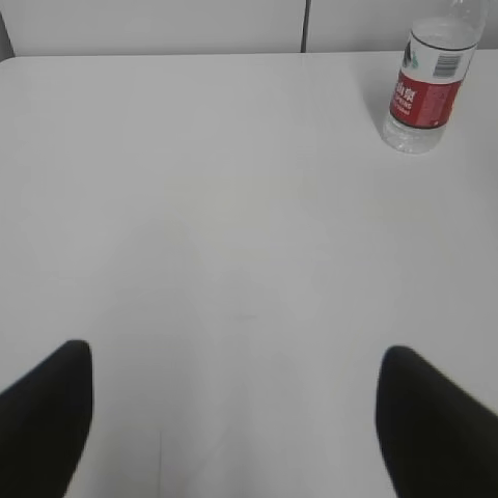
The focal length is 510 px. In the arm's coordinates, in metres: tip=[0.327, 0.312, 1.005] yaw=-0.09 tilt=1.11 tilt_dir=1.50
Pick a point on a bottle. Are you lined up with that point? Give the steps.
Bottle: pixel (443, 40)
Going straight down, the gripper lands: below the picture
Error right in the picture ≈ 0.180 m
Error up in the picture ≈ 0.377 m
Picture right, in the arm's axes = (cos(yaw), sin(yaw)) = (cos(-0.09), sin(-0.09)) = (0.996, -0.090)
Picture up, in the arm's axes = (-sin(yaw), cos(yaw)) = (0.090, 0.996)
Move = error right * picture right + error up * picture up = 0.180 * (0.996, -0.090) + 0.377 * (0.090, 0.996) = (0.213, 0.359) m
Goal = tip + move = (0.327, 0.312) + (0.213, 0.359) = (0.540, 0.671) m
Length of the move = sqrt(0.213^2 + 0.359^2) = 0.417 m
Lined up (within 0.02 m)? 0.417 >= 0.02, so no
